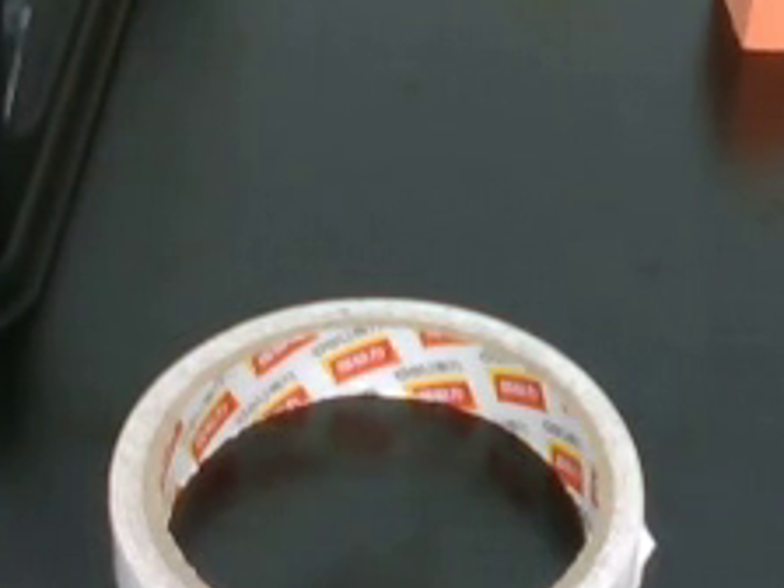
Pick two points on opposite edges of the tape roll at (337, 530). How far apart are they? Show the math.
Real size ≈ 9.4 cm
Edge pixels: (118, 558), (643, 493)
Size in pixels = √((643 − 118)² + (558 − 493)²) = 529 px
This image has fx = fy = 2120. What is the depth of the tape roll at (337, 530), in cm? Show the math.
Depth = focal length × real size ÷ size in pixels = 2120 × 9.4 ÷ 529 = 37.7 cm
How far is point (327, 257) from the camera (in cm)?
46.4
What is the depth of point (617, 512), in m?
0.39
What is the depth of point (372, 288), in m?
0.46
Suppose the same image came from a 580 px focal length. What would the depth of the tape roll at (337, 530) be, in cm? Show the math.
Depth = focal length × real size ÷ size in pixels = 580 × 9.4 ÷ 529 = 10.3 cm
